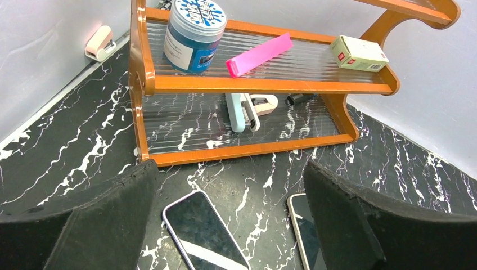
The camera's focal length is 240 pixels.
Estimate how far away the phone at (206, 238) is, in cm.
36.0
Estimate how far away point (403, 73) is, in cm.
60.9
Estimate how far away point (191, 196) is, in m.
0.383
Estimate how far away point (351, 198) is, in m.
0.089
